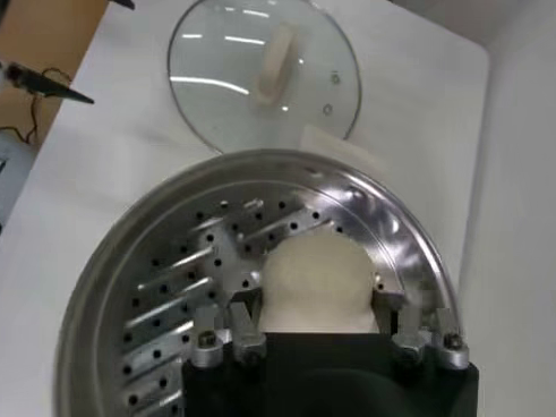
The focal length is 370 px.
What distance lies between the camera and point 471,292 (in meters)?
0.521

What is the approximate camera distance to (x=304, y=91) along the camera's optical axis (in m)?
0.542

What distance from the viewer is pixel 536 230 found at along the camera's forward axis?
17.70 inches

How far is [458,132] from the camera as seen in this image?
59.1cm

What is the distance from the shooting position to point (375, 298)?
22.3cm

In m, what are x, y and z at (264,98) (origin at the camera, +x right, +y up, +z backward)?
(-0.017, 0.149, -0.502)

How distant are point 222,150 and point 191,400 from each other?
401 mm

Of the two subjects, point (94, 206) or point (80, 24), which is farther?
point (80, 24)

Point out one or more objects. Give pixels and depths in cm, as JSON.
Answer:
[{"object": "steamed baozi", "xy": [316, 281], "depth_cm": 22.0}, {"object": "perforated tray", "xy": [188, 297], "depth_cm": 32.3}]

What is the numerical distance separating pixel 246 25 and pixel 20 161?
27.60 inches

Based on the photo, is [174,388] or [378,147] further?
[378,147]

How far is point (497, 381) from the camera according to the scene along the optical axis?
43.4 centimetres

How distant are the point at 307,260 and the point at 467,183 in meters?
0.457

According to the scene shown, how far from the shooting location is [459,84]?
2.000 ft

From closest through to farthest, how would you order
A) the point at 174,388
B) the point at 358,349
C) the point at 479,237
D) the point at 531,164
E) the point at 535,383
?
the point at 358,349 → the point at 174,388 → the point at 535,383 → the point at 531,164 → the point at 479,237

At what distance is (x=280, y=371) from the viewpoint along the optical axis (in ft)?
0.472

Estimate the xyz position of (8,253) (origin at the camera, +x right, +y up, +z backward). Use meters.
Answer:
(-0.305, -0.051, -0.435)

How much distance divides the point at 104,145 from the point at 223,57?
0.201m
